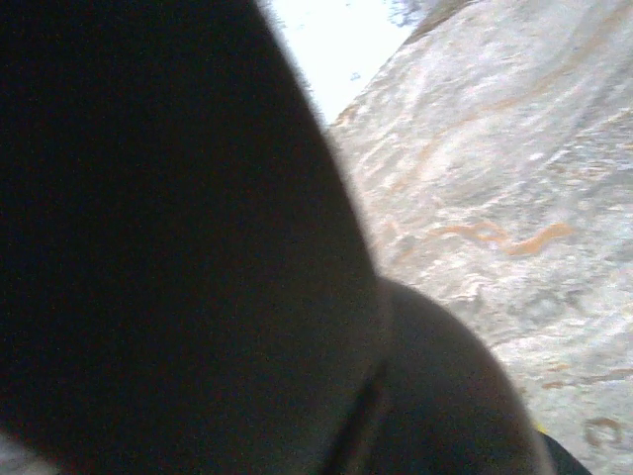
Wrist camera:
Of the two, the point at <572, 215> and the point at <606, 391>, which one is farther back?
the point at <572, 215>
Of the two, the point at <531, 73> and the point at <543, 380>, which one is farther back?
the point at <531, 73>
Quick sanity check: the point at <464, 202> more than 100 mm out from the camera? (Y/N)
Y
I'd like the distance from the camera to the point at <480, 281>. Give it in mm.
216 mm
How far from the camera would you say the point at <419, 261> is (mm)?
241 mm
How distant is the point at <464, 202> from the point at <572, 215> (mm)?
57 mm
